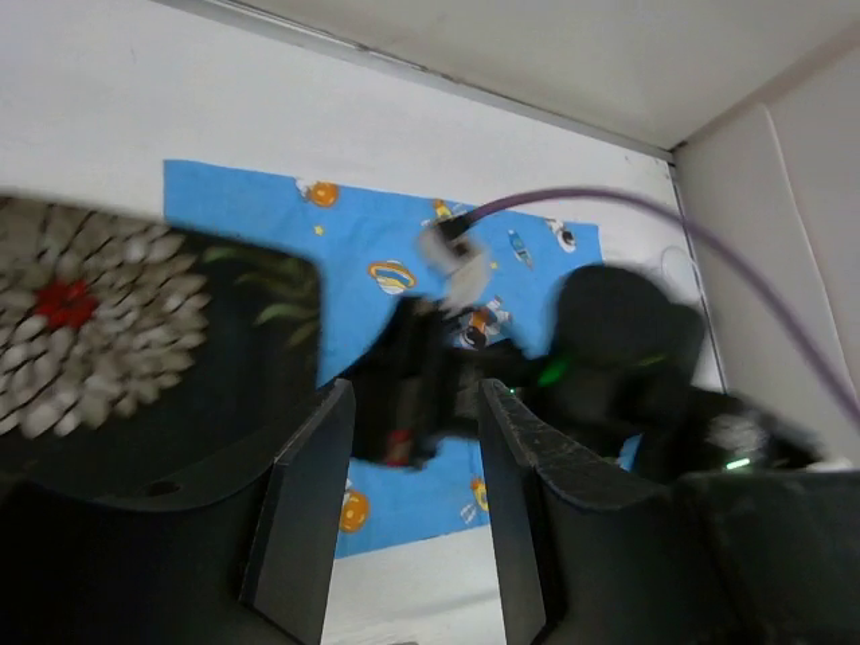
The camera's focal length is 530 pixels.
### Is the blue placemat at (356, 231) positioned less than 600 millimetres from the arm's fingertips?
Yes

